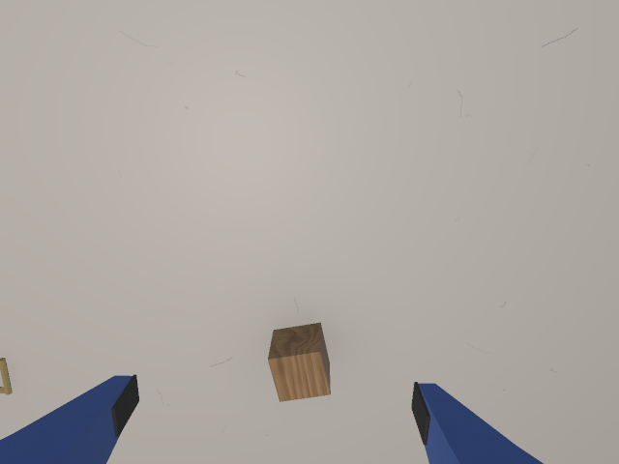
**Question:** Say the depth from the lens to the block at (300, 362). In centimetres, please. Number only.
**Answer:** 18.6

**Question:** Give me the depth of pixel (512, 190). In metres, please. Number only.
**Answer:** 0.182

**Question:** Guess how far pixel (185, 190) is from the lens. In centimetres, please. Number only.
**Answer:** 18.5

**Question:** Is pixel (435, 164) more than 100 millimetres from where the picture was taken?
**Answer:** yes

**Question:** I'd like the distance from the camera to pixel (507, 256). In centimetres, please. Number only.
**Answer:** 19.2

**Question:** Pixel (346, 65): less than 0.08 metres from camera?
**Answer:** no

